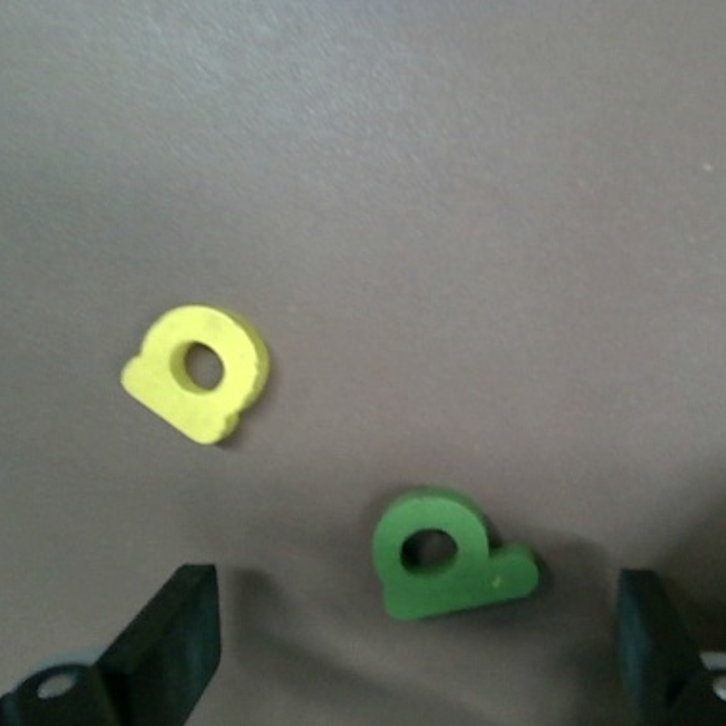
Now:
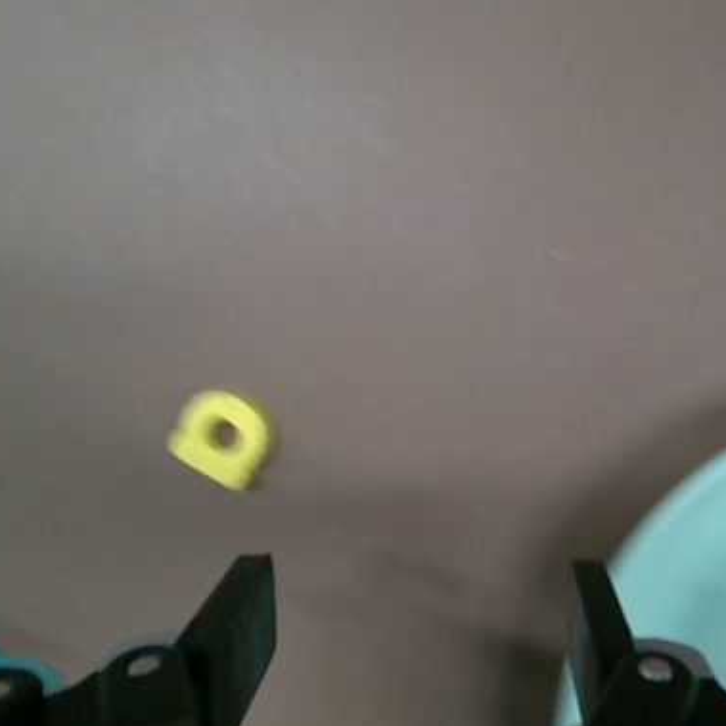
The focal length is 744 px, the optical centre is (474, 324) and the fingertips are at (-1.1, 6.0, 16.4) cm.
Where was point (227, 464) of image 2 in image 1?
[201, 409]
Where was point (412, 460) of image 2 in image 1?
[466, 430]
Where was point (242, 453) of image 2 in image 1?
[223, 395]
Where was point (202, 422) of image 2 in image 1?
[174, 348]
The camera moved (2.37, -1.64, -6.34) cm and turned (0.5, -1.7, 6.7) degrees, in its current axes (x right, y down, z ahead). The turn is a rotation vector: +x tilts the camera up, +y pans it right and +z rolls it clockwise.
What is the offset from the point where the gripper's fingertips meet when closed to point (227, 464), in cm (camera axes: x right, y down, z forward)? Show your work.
Same point in image 1: (201, 409)
Lens distortion: small
Without the rotation = (201, 409) rotated by (-0.5, 1.7, -6.7) degrees = (237, 444)
Disparity in y = 444 − 464 = -20 px
Pixels from centre = 444 − 324 = 120 px
Depth = (focal length × move down − pixels from centre × move ahead) / disparity = (744 × (-1.64) − 120 × (-6.34)) / (-20) = (-1220.16 − (-760.8)) / (-20) = -459.36 / (-20) = 23.0 cm
Right of the camera = (x − centre x) × depth / focal length = (227 − 474) × 23.0 / 744 = -7.6 cm
Down from the camera = (y − centre y) × depth / focal length = (464 − 324) × 23.0 / 744 = 4.3 cm
From the fingertips = (right, down, depth) − fingertips = (-7.6, 4.3, 23.0) − (-1.1, 6.0, 16.4) = (-6.5, -1.7, 6.6) cm
Would closing now pinch that exact spot? no
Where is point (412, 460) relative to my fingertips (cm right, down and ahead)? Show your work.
Same point in image 1: (466, 430)
Lens distortion: small
Without the rotation = (466, 430) rotated by (-0.5, 1.7, -6.7) degrees = (501, 436)
Disparity in x = 501 − 412 = 89 px
Pixels from centre = 501 − 474 = 27 px
Depth = (focal length × move right − pixels from centre × move ahead) / disparity = (744 × 2.37 − 27 × (-6.34)) / 89 = (1763.28 − (-171.18)) / 89 = 1934.46 / 89 = 21.7 cm
Right of the camera = (x − centre x) × depth / focal length = (412 − 474) × 21.7 / 744 = -1.8 cm
Down from the camera = (y − centre y) × depth / focal length = (460 − 324) × 21.7 / 744 = 4.0 cm
From the fingertips = (right, down, depth) − fingertips = (-1.8, 4.0, 21.7) − (-1.1, 6.0, 16.4) = (-0.7, -2.0, 5.3) cm
Would closing now pinch that exact spot? no
